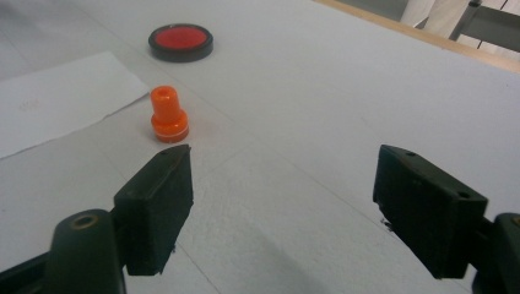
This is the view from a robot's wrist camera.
<question>Width of the small orange stamp please.</question>
<answer>0.9 inches.</answer>
<question>What is the longest dimension of the small orange stamp?</question>
<answer>1.6 inches.</answer>
<question>Could you tell me how far apart the white paper sheet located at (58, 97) and the small orange stamp located at (168, 114) really are?</question>
<answer>4.8 inches.</answer>
<question>How far does the camera sit from the white paper sheet?</question>
<answer>9.0 inches.</answer>
<question>Give me the range from the camera to the small orange stamp.</question>
<answer>7.3 inches.</answer>
